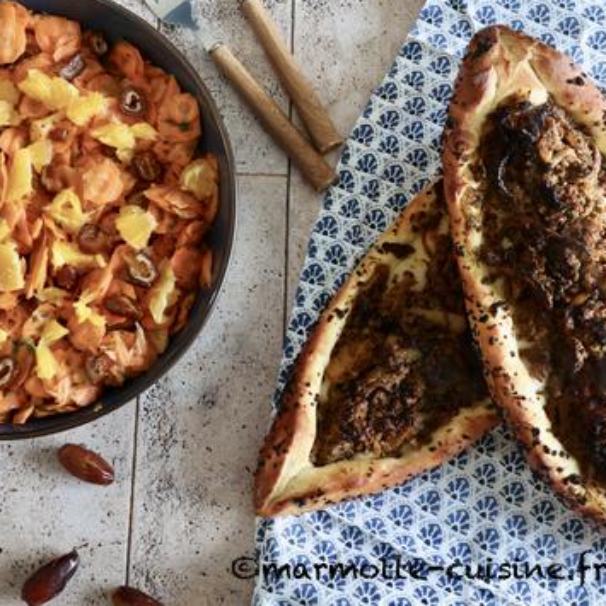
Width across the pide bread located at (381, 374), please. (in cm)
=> 11.6
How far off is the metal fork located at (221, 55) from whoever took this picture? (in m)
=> 1.177
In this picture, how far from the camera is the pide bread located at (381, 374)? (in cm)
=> 108.0
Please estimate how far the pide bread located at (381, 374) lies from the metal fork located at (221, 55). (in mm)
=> 236
